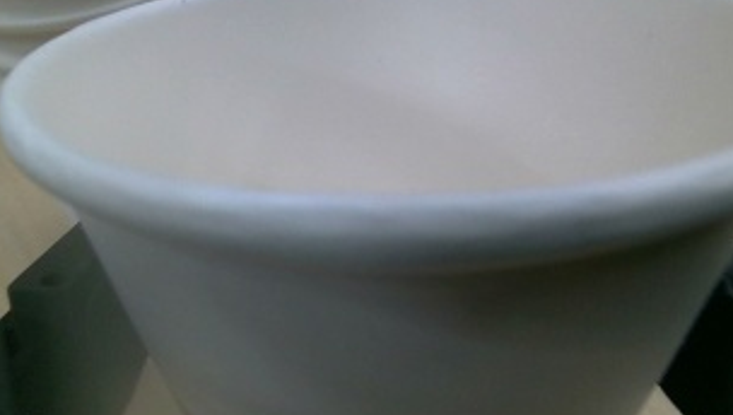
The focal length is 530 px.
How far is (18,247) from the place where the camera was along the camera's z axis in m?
0.237

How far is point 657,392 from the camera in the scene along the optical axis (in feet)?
0.682

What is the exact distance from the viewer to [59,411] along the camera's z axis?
0.068m

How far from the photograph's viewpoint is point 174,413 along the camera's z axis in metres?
0.195

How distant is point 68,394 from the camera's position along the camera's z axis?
0.221ft

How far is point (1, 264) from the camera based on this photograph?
0.232 metres

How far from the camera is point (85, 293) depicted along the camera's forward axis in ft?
0.211

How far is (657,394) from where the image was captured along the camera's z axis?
8.17 inches
